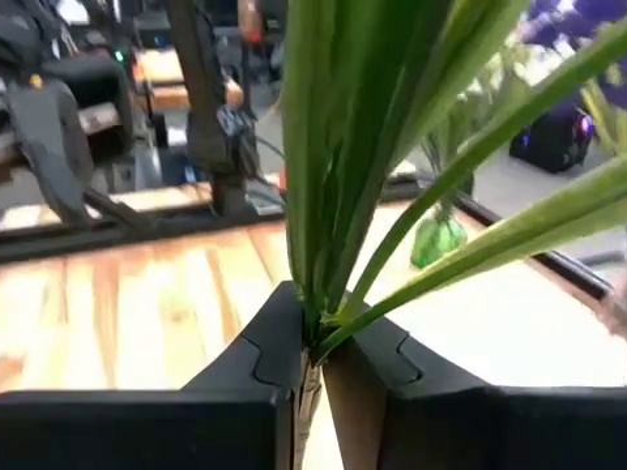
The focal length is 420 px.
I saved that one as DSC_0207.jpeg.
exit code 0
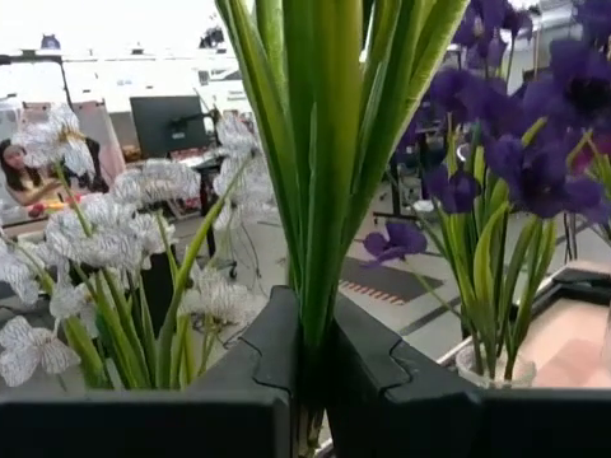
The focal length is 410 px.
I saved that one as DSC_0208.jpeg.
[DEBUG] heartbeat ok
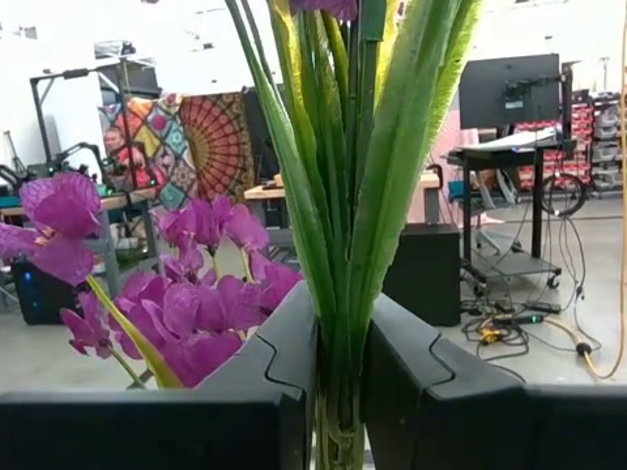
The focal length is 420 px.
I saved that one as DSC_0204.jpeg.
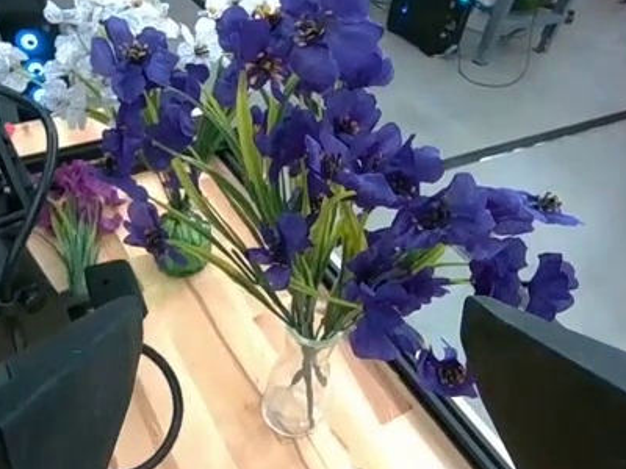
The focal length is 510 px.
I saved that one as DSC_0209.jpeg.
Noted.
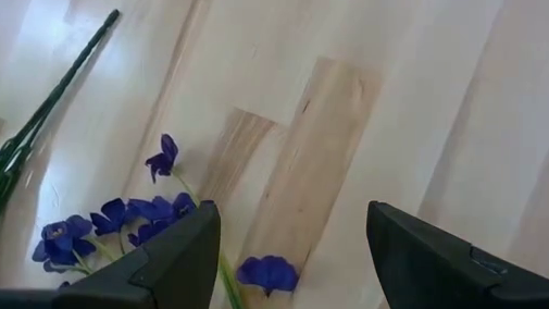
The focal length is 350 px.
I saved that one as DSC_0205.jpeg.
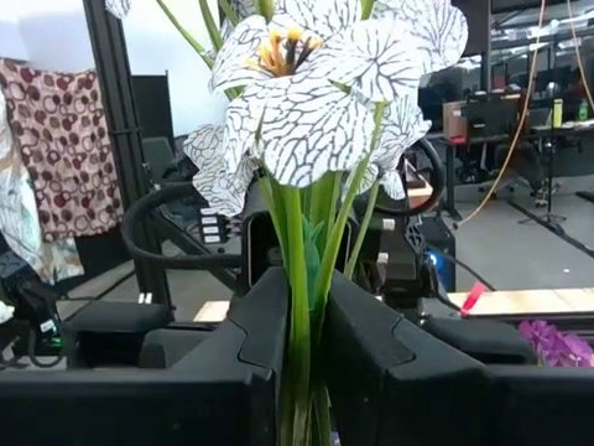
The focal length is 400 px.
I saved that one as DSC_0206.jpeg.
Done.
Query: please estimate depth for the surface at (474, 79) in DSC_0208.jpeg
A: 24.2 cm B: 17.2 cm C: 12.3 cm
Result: B
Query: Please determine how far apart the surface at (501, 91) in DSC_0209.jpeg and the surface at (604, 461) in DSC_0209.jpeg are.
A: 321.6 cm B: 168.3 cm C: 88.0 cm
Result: A
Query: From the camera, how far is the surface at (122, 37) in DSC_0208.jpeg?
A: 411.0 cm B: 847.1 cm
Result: A
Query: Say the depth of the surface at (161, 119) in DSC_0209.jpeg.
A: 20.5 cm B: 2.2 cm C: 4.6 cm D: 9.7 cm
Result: A
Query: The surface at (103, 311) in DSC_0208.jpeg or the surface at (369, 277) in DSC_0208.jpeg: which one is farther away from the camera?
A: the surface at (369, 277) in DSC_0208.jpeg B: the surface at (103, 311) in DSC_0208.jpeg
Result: A
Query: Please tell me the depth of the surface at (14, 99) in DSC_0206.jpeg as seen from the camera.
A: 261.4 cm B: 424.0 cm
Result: A
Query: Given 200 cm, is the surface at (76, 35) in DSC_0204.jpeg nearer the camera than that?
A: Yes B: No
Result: B
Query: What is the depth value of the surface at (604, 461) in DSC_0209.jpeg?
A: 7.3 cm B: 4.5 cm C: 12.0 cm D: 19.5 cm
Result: A
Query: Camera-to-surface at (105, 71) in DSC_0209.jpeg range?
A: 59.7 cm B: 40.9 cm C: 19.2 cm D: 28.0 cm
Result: C
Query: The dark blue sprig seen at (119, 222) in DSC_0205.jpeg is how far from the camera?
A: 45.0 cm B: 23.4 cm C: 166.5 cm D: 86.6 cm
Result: B
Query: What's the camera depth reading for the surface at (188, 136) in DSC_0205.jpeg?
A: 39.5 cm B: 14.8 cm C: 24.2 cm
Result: C
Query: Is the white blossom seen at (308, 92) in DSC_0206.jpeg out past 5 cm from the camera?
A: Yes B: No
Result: A
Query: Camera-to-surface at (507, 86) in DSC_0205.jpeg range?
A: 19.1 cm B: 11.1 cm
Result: A
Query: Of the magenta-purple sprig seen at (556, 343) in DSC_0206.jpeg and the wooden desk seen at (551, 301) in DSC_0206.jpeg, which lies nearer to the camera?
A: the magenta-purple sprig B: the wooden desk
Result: A
